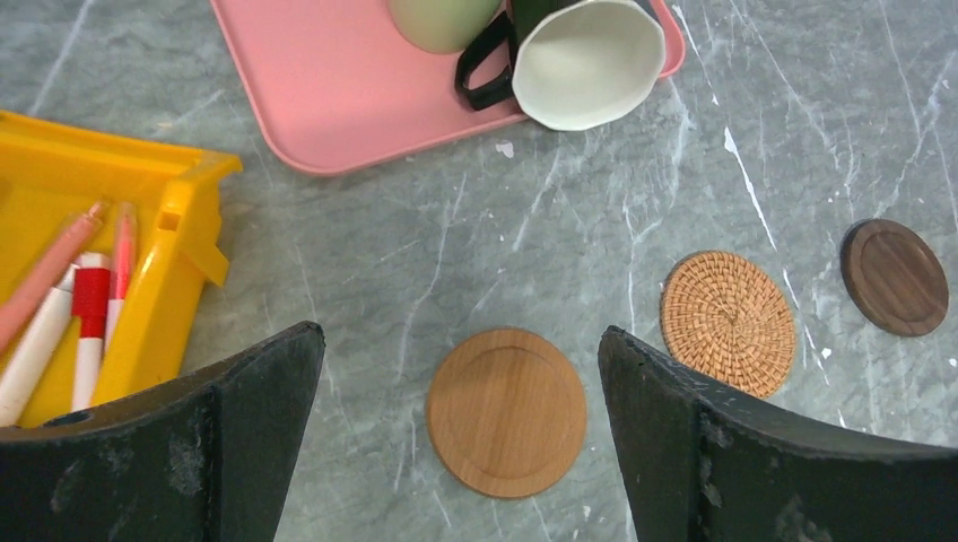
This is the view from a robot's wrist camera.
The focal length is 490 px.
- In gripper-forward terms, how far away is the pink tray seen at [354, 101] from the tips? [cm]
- ~19.1 cm
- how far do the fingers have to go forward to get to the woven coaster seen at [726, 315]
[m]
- ~0.099 m
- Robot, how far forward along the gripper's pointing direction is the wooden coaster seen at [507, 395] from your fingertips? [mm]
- ~37 mm
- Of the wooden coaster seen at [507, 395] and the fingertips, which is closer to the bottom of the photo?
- The wooden coaster seen at [507, 395]
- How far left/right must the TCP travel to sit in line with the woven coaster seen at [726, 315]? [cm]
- Right by 16.7 cm
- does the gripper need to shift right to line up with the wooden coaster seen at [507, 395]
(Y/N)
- Y
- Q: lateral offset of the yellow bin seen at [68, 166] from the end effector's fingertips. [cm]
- Left by 18.6 cm
